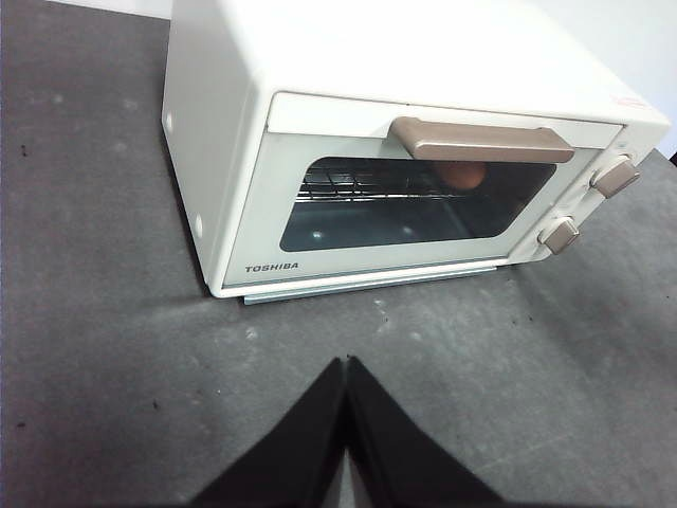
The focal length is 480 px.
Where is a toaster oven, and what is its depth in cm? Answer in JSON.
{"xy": [358, 143], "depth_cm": 28.0}
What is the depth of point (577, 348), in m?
0.490
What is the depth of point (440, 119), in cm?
28.5
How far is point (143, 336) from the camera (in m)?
0.339
